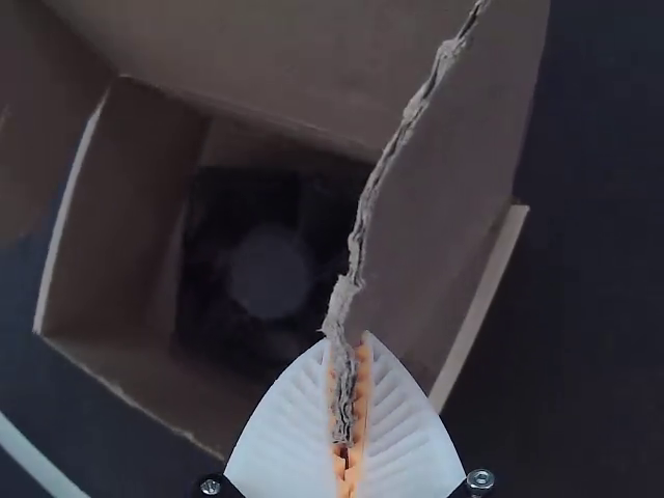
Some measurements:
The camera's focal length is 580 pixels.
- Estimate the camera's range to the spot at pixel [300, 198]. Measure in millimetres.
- 257 mm
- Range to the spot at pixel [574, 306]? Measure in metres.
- 0.250 m
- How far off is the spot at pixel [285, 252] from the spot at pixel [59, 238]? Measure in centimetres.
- 10.4 cm
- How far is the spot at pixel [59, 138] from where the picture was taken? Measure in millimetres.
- 213 mm
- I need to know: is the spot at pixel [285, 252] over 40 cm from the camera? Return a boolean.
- False
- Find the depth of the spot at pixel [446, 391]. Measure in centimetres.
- 18.2 cm
